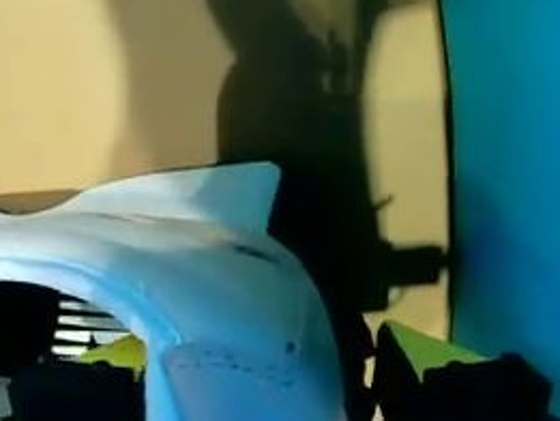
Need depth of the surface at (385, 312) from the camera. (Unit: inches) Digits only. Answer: 6.9
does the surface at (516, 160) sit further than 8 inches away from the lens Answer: no
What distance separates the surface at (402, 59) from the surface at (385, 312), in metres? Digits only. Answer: 0.098
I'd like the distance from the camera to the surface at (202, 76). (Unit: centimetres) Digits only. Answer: 15.6
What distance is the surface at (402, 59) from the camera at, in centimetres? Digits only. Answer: 15.5
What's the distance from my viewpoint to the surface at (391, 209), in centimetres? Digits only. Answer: 16.6
